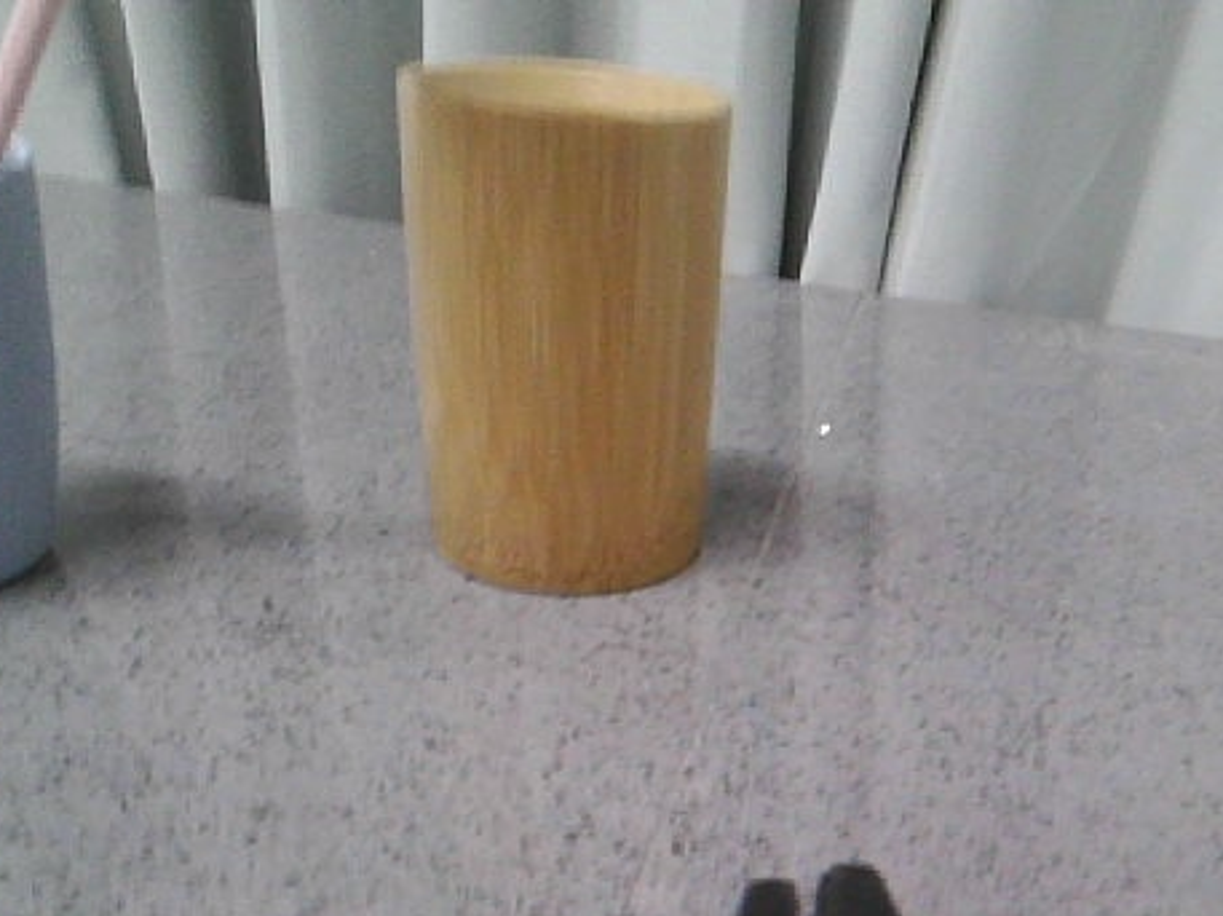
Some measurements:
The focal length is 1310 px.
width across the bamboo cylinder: 7.7 centimeters
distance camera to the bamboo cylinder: 32.2 centimeters
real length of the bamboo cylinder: 14.6 centimeters
